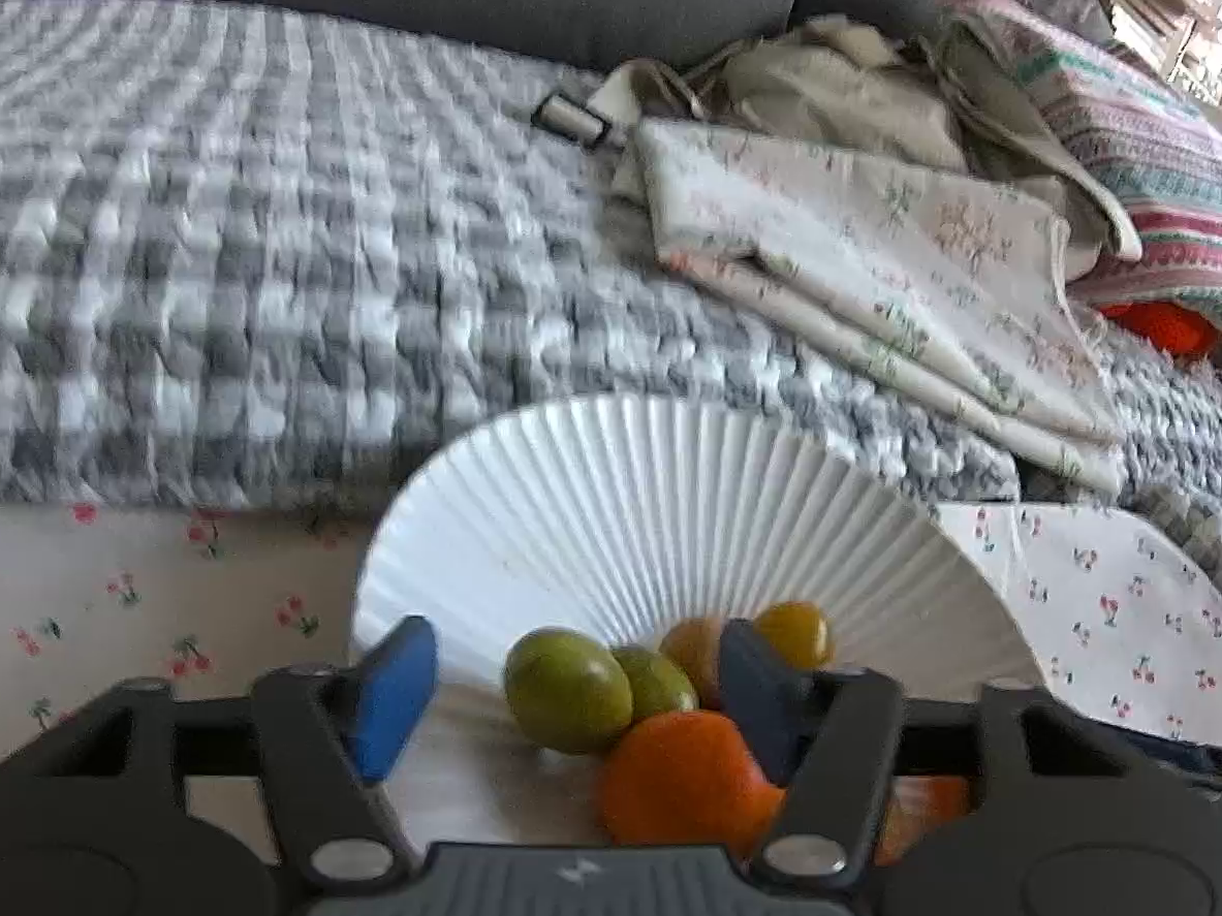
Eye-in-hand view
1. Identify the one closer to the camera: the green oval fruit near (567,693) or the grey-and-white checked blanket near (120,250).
It's the green oval fruit.
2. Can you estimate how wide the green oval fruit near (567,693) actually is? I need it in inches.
My estimate is 1.1 inches.
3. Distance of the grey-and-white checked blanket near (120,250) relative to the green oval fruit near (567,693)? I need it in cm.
Just about 19.9 centimetres.
